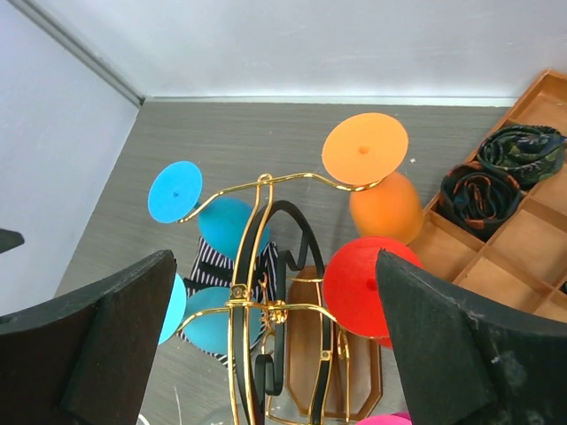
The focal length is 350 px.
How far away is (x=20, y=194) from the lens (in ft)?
2.500

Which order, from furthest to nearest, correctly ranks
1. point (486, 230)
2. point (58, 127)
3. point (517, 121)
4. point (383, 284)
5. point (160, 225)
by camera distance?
point (58, 127) > point (160, 225) > point (517, 121) > point (486, 230) > point (383, 284)

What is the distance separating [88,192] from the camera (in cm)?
88.0

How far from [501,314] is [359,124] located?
26.1 cm

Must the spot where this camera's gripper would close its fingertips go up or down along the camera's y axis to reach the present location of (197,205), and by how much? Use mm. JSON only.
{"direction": "up", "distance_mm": 30}

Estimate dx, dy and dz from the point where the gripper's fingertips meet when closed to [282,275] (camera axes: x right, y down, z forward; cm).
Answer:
(0.6, 4.3, 21.1)

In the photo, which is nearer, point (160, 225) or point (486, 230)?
point (486, 230)

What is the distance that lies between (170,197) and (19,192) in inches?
23.04

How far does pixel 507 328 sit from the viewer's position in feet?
0.214

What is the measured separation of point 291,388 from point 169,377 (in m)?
0.227

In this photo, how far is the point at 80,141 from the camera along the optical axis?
84.9 centimetres

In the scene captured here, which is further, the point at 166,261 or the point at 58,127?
the point at 58,127

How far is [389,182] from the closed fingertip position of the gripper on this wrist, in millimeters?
244

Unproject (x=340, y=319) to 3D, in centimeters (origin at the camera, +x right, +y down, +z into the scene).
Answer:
(4.5, 7.5, 25.4)

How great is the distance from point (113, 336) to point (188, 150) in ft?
2.388

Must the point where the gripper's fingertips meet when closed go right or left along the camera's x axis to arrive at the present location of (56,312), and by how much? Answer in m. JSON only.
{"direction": "left", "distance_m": 0.051}

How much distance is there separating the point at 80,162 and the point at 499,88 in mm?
900

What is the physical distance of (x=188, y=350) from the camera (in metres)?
0.604

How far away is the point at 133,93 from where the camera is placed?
925 mm

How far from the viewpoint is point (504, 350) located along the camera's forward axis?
0.065 metres

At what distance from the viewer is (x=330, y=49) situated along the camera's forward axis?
0.574 m

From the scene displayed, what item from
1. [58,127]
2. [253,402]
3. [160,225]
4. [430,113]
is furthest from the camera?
[58,127]

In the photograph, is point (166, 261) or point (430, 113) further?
point (430, 113)

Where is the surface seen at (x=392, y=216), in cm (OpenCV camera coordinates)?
(12.0, 0.0, 36.7)

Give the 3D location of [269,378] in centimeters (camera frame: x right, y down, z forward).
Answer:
(-0.8, 14.1, 30.2)

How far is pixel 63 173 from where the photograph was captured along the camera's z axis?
2.715 feet

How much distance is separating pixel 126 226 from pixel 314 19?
0.572 meters
